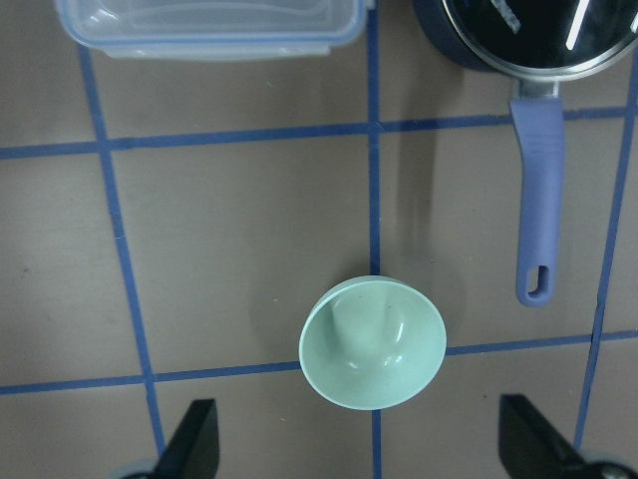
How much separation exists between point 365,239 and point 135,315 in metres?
0.238

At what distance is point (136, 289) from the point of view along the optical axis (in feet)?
1.471

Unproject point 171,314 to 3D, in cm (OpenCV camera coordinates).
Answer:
(-14.8, 7.4, 45.9)

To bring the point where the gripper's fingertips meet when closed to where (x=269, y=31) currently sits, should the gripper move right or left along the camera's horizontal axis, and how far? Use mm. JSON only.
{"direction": "left", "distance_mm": 47}

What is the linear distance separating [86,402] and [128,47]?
366mm

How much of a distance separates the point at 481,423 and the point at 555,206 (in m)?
0.304

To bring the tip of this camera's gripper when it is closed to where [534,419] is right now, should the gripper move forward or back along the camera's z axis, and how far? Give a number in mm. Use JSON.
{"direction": "back", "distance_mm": 34}

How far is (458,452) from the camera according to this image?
53.5 cm

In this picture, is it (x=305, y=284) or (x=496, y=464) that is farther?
(x=496, y=464)

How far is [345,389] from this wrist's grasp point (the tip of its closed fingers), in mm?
300

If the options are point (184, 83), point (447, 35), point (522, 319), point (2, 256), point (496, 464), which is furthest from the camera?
point (496, 464)

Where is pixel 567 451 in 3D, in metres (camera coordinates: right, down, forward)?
(0.059, 0.051, 0.111)

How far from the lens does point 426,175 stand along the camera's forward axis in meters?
0.430

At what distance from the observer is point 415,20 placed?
1.269 ft

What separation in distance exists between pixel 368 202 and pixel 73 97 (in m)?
0.271

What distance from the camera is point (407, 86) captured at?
1.323 ft

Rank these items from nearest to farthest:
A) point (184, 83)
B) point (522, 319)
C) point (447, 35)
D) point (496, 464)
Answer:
point (447, 35) → point (184, 83) → point (522, 319) → point (496, 464)

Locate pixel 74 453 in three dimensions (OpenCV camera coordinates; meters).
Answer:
(-0.270, 0.234, 0.504)

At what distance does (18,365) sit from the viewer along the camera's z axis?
0.467 m

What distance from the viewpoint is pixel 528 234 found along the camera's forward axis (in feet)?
1.109

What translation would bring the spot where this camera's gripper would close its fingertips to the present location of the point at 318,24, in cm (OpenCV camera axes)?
(-1.4, -20.4, 15.7)

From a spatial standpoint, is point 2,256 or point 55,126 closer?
point 55,126

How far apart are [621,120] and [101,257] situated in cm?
49.9

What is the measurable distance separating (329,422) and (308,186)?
0.873 feet

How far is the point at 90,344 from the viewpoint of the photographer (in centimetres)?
46.4

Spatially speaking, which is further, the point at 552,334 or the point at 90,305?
the point at 552,334

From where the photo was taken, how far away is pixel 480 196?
0.439 meters
